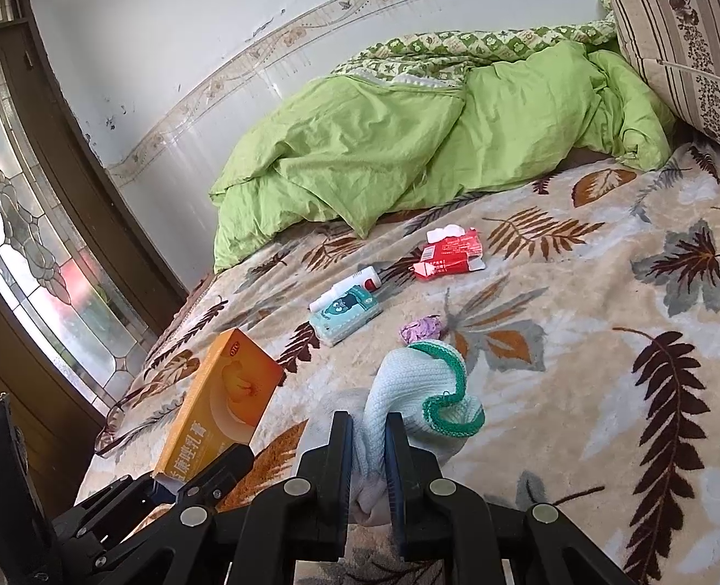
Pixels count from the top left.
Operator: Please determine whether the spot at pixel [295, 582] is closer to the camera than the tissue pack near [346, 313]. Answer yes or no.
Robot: Yes.
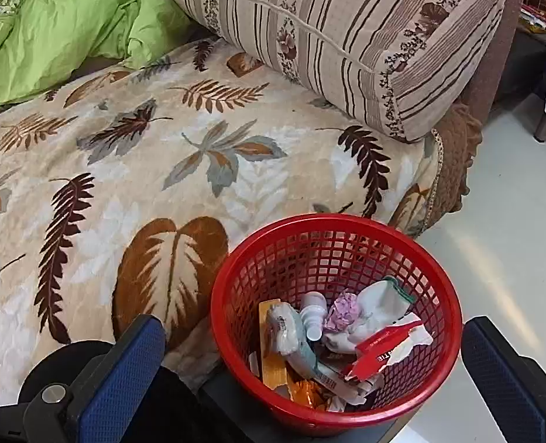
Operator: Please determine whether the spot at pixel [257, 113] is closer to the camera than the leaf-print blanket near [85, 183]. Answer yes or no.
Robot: No.
